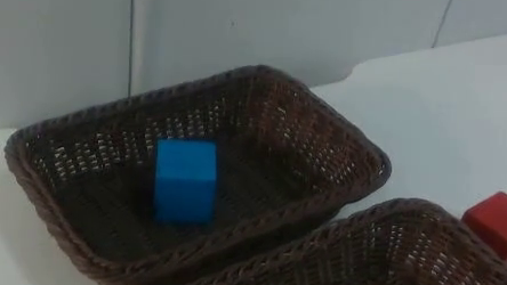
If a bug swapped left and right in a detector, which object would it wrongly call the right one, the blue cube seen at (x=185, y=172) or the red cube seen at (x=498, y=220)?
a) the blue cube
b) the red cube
a) the blue cube
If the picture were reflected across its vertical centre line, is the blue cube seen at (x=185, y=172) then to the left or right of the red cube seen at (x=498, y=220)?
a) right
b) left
a) right
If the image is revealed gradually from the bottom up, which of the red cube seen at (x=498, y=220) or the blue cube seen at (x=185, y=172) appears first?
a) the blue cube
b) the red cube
b) the red cube
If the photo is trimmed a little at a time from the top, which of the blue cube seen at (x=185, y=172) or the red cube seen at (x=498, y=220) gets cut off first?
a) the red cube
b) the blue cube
b) the blue cube
